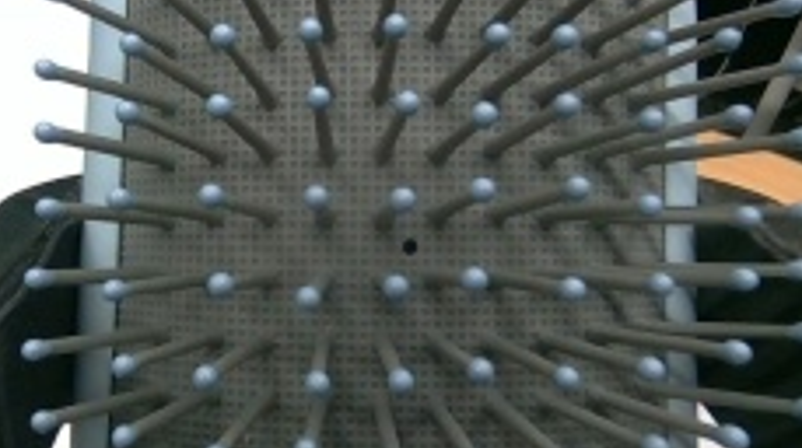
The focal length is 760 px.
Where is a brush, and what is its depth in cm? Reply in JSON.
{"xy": [386, 421], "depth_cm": 7.5}
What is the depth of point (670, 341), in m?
0.075
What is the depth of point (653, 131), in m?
0.077
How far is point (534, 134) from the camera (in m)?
0.084
